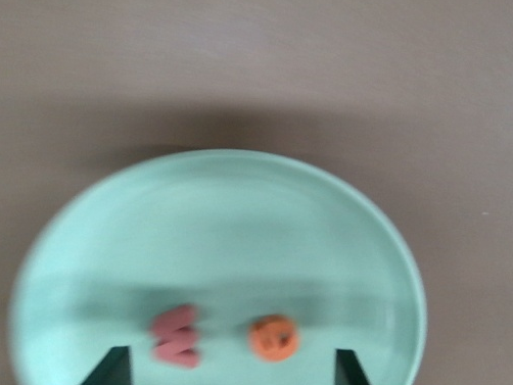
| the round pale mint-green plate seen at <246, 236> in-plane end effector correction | 3 mm to the right and 46 mm up |
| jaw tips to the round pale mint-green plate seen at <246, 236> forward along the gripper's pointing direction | 42 mm |
